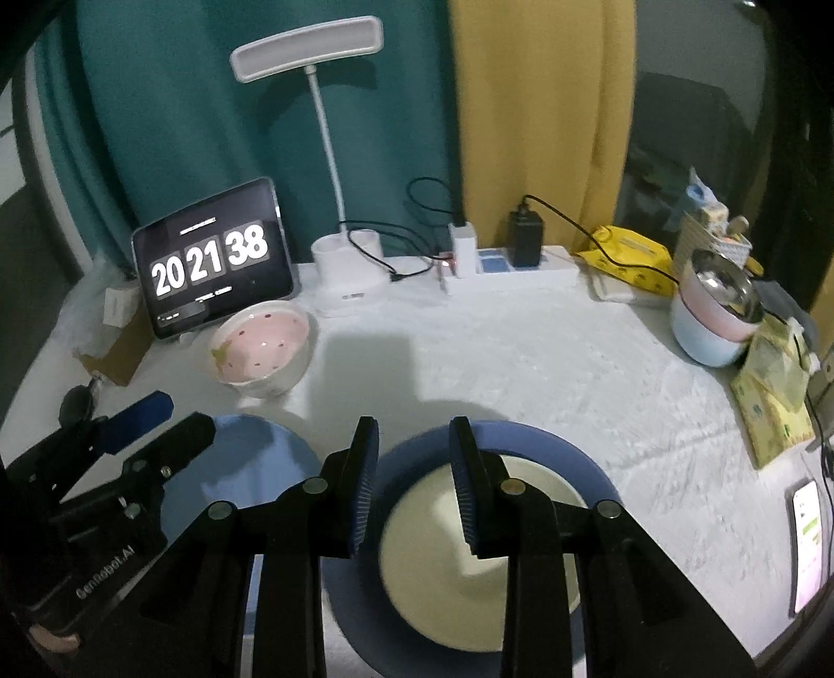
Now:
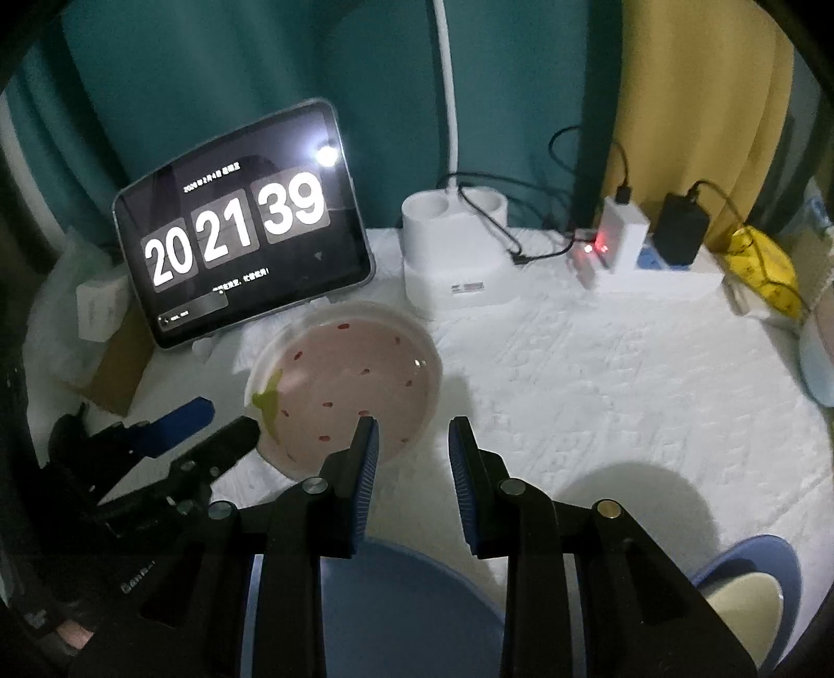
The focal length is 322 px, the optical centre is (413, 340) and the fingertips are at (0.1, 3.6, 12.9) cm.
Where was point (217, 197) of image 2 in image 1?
[201, 239]
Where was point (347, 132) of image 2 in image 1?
[281, 195]
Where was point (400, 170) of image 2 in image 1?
[314, 221]
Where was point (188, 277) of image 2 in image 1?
[180, 290]
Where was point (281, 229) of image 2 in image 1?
[239, 261]
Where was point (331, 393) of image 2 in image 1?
[259, 358]
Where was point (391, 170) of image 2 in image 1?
[309, 221]
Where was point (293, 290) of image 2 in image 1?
[246, 300]
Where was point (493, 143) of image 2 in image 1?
[371, 199]
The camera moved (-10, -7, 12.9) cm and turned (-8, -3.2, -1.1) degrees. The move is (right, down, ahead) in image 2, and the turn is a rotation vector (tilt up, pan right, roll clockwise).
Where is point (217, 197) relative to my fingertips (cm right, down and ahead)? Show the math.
Match in image 1: (201, 239)
Lens distortion: too large to triangulate
Depth by eye ≈ 22.9 cm
Right of the camera ≈ -17.6 cm
Down from the camera ≈ -12.9 cm
Offset = (right, down, depth) - fingertips = (-17.6, -12.9, 22.9) - (0.1, 3.6, 12.9) = (-17.7, -16.5, 10.0) cm
Would the fingertips close on that exact spot? no
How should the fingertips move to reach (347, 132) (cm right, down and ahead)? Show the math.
Match in image 1: (281, 195)
Lens distortion: too large to triangulate
Depth by eye ≈ 24.7 cm
Right of the camera ≈ -6.0 cm
Down from the camera ≈ -19.2 cm
Offset = (right, down, depth) - fingertips = (-6.0, -19.2, 24.7) - (0.1, 3.6, 12.9) = (-6.1, -22.8, 11.8) cm
Would the fingertips close on that exact spot? no
